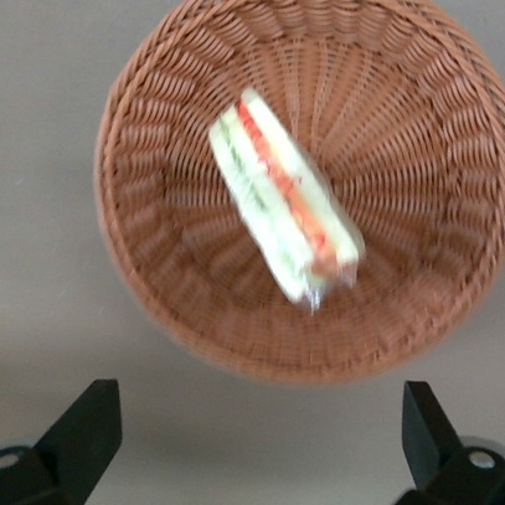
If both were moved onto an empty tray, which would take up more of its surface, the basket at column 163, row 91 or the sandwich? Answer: the basket
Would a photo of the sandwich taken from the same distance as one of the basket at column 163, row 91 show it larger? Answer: no
